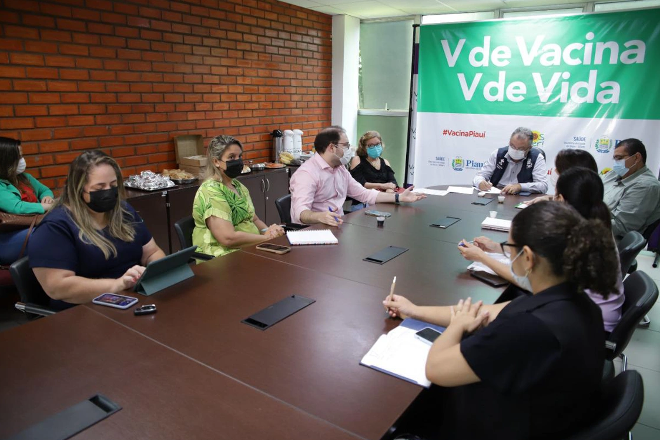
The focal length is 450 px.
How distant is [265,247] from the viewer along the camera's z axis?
255 cm

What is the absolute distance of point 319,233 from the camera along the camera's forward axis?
110 inches

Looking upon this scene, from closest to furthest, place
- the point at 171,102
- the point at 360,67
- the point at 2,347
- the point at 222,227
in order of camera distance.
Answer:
the point at 2,347, the point at 222,227, the point at 171,102, the point at 360,67

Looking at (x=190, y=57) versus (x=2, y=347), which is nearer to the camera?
(x=2, y=347)

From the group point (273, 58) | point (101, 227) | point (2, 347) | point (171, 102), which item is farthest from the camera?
point (273, 58)

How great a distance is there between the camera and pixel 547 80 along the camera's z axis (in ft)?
17.2

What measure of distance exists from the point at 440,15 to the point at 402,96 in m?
1.15

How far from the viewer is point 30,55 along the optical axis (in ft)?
11.1

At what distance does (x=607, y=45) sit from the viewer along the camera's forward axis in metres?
4.86

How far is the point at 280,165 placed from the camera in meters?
5.29

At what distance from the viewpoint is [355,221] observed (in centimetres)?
320

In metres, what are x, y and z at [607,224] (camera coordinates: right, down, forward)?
(1.31, 0.02, 2.17)

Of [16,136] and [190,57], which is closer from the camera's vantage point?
[16,136]

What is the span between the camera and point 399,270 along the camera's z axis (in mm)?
2262

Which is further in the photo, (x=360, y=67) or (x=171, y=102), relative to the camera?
(x=360, y=67)

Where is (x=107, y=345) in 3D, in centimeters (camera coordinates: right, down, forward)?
(-74, 42, 151)

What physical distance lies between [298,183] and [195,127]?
6.12 ft

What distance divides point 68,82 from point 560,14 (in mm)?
5062

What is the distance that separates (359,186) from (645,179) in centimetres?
218

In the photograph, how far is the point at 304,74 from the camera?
19.7 feet

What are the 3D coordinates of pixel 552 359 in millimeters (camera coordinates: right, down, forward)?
(542, 340, 1115)

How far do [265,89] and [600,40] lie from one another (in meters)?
3.74

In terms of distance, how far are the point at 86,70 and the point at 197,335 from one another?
311cm
